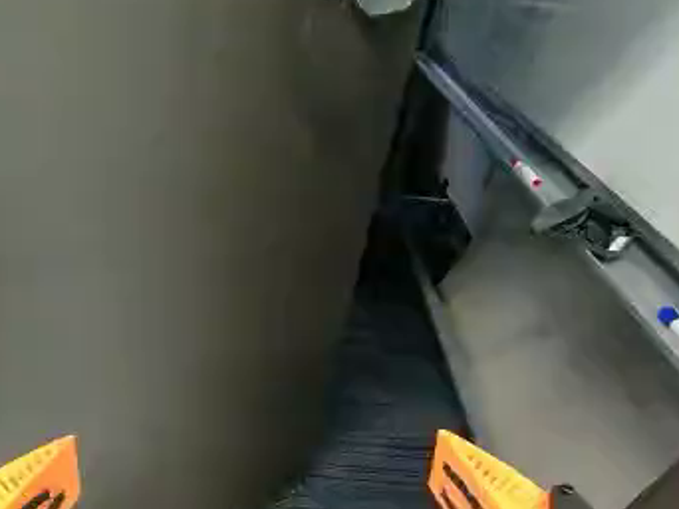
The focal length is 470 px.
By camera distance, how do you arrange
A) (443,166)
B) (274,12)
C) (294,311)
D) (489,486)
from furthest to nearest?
(443,166)
(294,311)
(274,12)
(489,486)

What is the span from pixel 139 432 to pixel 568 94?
103.1cm

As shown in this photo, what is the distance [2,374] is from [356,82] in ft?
1.703

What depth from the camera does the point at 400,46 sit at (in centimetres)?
59.7

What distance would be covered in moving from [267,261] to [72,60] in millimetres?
325

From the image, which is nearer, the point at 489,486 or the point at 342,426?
the point at 489,486

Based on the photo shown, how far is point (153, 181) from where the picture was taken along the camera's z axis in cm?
47.9

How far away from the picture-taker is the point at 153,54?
1.393 ft

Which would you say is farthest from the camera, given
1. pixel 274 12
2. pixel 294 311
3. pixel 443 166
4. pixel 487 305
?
pixel 443 166

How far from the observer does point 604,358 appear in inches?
41.90

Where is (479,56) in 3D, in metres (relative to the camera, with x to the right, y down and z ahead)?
(0.376, -0.543, 1.559)

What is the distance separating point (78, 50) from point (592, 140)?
2.995ft

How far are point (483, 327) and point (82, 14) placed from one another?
4.411 ft

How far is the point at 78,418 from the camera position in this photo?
1.846ft

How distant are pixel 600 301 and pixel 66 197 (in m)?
1.059

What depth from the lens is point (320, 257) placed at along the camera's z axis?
0.699 metres

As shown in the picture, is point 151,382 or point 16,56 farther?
point 151,382

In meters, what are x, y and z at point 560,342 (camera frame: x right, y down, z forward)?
(0.498, 0.212, 1.188)

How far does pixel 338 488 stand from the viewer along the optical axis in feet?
3.705

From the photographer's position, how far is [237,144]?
1.710ft

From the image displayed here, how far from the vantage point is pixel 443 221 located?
240.0cm

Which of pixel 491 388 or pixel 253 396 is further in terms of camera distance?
pixel 491 388

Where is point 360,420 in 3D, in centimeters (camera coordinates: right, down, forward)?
(6.0, 47.1, 132.7)
